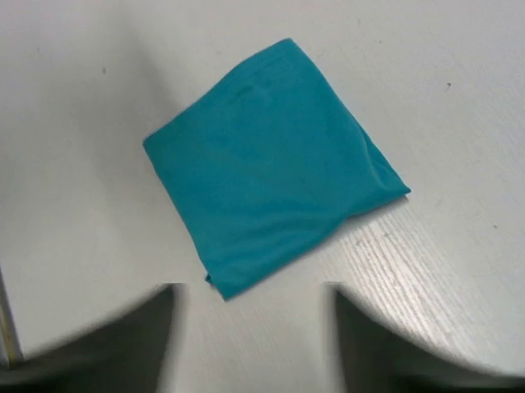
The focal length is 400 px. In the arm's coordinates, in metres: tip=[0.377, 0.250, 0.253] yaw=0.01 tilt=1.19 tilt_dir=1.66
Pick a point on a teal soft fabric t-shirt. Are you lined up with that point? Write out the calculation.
Teal soft fabric t-shirt: pixel (267, 163)
Where the gripper would land if lowered straight down: (315, 339)
Gap right in the picture ≈ -0.039 m
Gap up in the picture ≈ 0.164 m
Picture right, in the arm's axes = (cos(yaw), sin(yaw)) = (cos(0.01), sin(0.01)) = (1.000, 0.010)
Picture up, in the arm's axes = (-sin(yaw), cos(yaw)) = (-0.010, 1.000)
Move = gap right · picture right + gap up · picture up = -0.039 · (1.000, 0.010) + 0.164 · (-0.010, 1.000) = (-0.041, 0.164) m
New position = tip + move = (0.377, 0.250) + (-0.041, 0.164) = (0.336, 0.414) m
Distance to move = √((-0.041)² + 0.164²) = 0.169 m
Lined up (within 0.02 m)? 0.169 ≥ 0.02, so no
